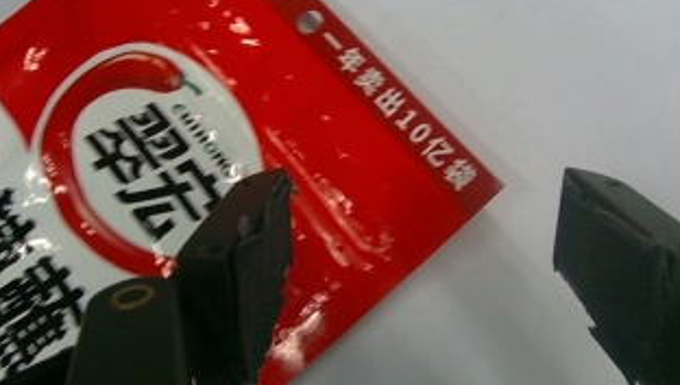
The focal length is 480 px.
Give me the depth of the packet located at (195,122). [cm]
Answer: 15.3 cm
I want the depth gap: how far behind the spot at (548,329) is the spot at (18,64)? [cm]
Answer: 3.4 cm
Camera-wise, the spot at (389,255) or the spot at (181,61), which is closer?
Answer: the spot at (389,255)
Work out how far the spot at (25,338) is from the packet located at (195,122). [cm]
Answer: 7.7 cm
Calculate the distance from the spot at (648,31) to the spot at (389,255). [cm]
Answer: 11.4 cm
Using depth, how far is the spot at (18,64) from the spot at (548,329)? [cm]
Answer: 19.0 cm
